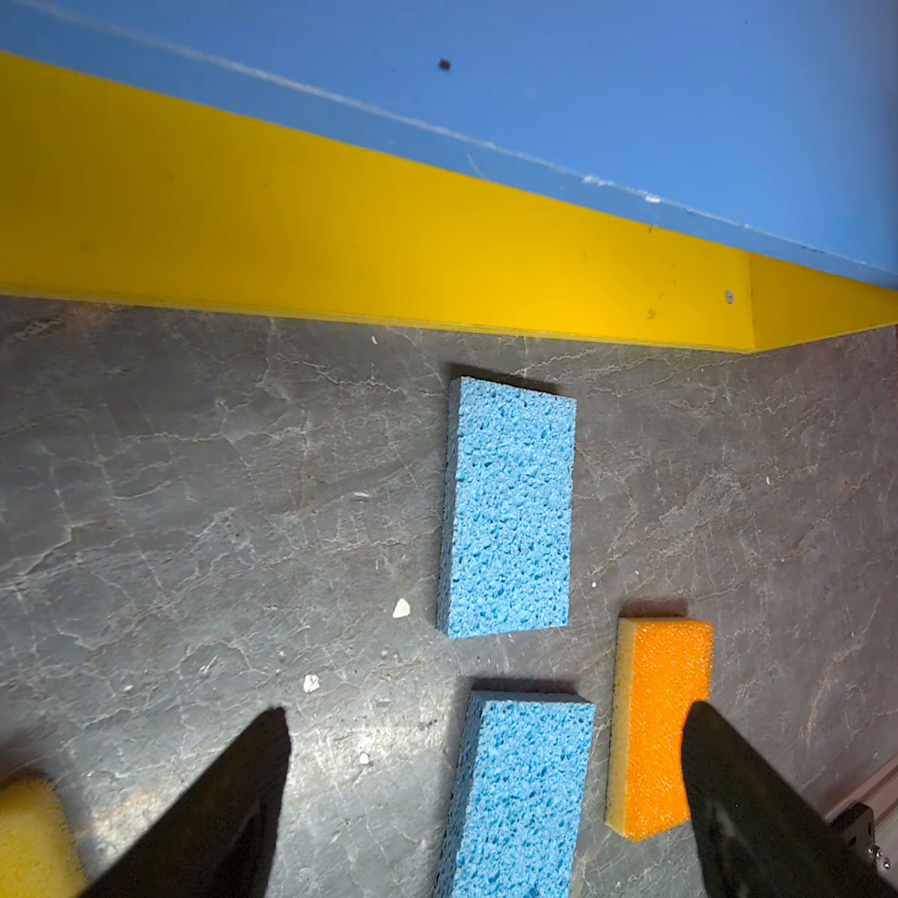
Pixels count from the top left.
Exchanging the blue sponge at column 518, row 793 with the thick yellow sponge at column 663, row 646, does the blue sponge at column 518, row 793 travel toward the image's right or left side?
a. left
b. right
b.
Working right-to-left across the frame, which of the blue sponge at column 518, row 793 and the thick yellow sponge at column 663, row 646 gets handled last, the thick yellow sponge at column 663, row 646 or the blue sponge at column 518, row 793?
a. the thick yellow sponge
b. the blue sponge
b.
